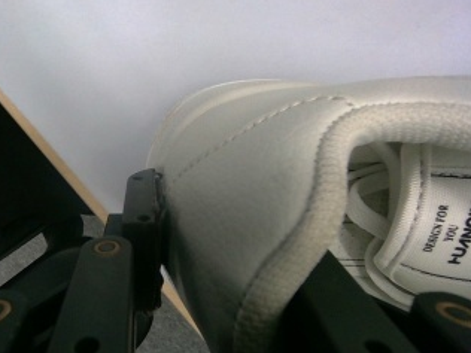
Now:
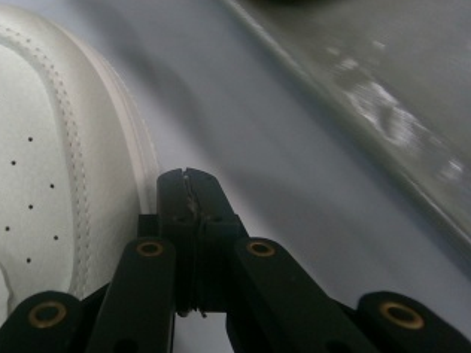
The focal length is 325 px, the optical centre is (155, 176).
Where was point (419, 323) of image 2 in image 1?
on the gripper
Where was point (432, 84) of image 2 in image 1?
out of view
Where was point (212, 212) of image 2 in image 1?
on the gripper
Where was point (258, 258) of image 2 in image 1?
on the gripper
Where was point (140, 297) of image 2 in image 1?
on the gripper
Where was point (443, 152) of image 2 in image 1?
out of view
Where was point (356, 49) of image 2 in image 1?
out of view
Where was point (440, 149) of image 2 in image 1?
out of view
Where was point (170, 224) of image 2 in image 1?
on the gripper
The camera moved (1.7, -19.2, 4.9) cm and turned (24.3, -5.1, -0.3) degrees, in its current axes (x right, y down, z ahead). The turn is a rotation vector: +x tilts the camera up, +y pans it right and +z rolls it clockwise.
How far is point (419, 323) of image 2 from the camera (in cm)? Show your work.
In image 1: it moves with the camera, so can't triangulate
Depth ≈ 5.2 cm
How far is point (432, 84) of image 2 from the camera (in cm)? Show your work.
In image 1: out of view, so can't triangulate
Depth ≈ 12.1 cm
